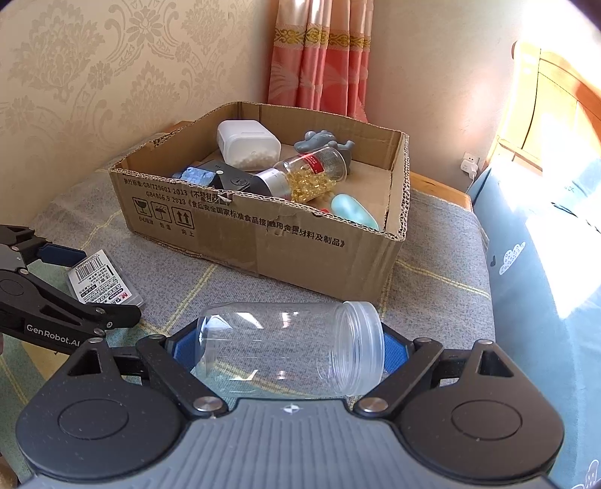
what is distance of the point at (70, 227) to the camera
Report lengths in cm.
25.9 cm
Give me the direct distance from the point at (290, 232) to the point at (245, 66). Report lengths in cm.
69.4 cm
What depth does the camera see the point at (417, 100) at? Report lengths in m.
1.071 m
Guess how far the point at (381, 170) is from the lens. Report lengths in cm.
36.3 cm
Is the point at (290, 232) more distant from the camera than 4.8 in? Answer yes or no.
yes
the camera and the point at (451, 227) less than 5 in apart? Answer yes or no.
no
